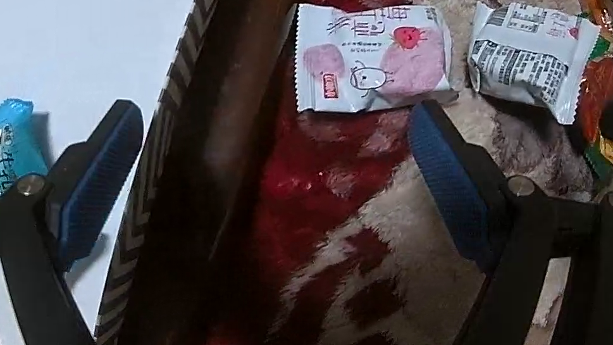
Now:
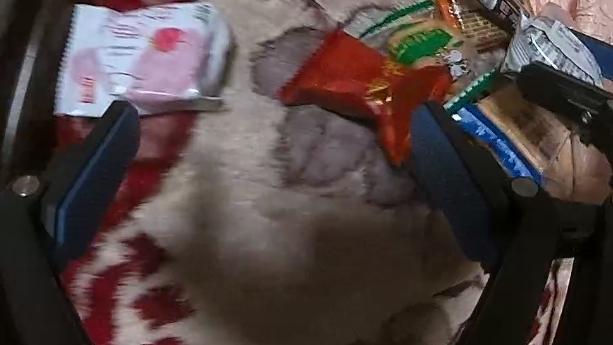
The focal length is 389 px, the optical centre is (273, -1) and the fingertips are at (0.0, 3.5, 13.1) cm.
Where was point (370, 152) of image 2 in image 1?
[559, 140]
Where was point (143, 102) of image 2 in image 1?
[394, 96]
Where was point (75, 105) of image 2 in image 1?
[315, 100]
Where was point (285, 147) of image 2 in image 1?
[501, 136]
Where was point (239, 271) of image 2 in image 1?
[447, 258]
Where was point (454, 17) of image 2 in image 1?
[606, 27]
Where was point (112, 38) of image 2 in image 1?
[352, 35]
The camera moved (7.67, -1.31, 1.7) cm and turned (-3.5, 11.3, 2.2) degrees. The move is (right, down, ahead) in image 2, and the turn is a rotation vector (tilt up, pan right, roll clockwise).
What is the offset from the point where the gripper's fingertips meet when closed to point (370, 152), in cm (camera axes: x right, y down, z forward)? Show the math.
In image 1: (559, 140)
Lens distortion: too large to triangulate
Estimated depth ≈ 17.6 cm
Right of the camera ≈ 4.7 cm
Down from the camera ≈ 7.5 cm
From the fingertips = (right, down, depth) - fingertips = (4.7, 7.5, 17.6) - (0.0, 3.5, 13.1) = (4.7, 4.0, 4.5) cm
Between the fingers? no
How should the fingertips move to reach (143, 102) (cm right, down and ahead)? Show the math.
In image 1: (394, 96)
Lens distortion: too large to triangulate
Estimated depth ≈ 15.5 cm
Right of the camera ≈ -5.6 cm
Down from the camera ≈ 4.4 cm
From the fingertips = (right, down, depth) - fingertips = (-5.6, 4.4, 15.5) - (0.0, 3.5, 13.1) = (-5.6, 0.9, 2.4) cm
Between the fingers? no
